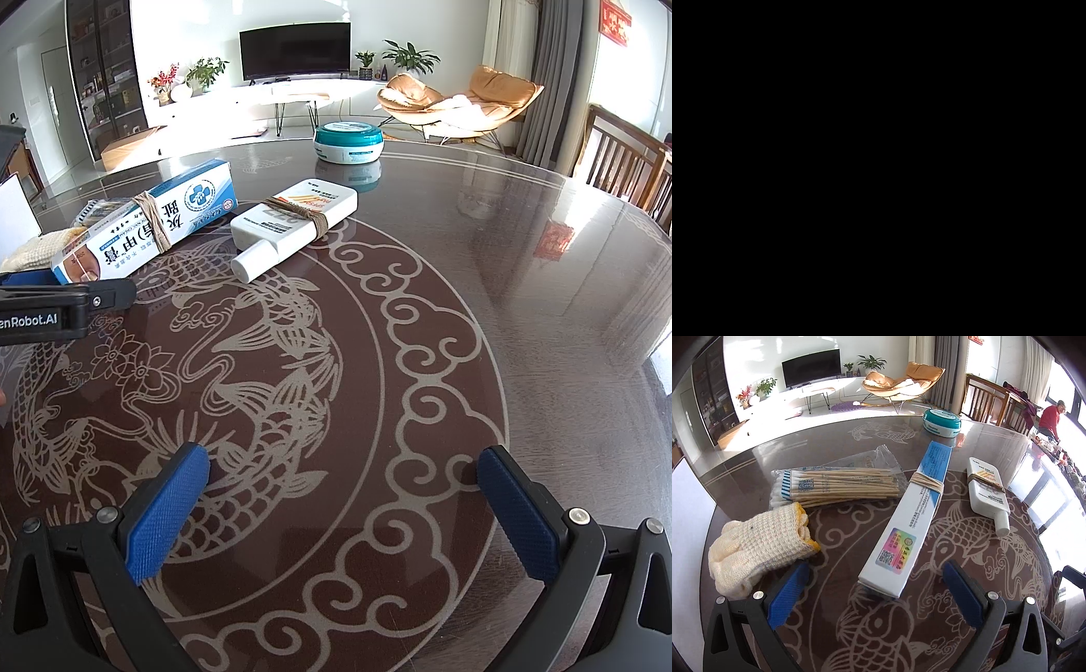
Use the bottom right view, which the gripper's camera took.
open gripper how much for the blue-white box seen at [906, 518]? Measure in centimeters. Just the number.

2.4

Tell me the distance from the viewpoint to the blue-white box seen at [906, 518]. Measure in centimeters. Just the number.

9.5

